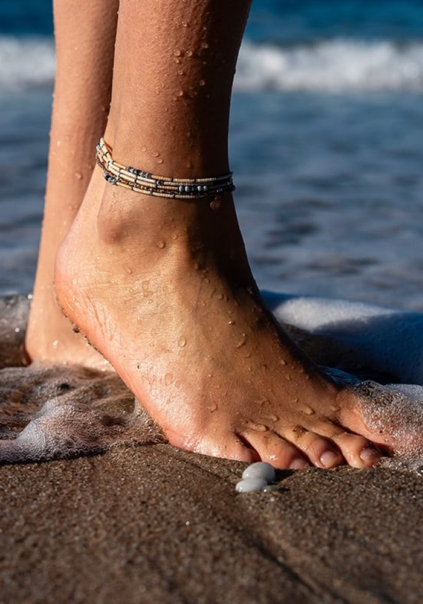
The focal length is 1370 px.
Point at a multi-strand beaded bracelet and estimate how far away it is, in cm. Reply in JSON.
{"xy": [161, 182], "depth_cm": 72.8}
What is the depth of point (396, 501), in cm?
63.8
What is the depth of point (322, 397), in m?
0.747
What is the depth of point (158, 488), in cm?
65.0
